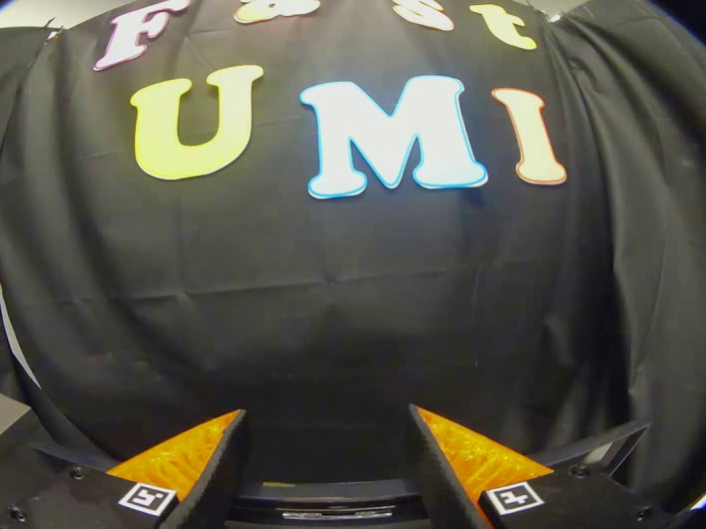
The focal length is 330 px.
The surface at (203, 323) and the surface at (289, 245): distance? around 27.3cm
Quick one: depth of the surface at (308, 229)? around 61.8cm
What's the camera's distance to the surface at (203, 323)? around 64.0cm
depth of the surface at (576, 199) around 63.9cm
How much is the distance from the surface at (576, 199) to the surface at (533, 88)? around 34.0cm
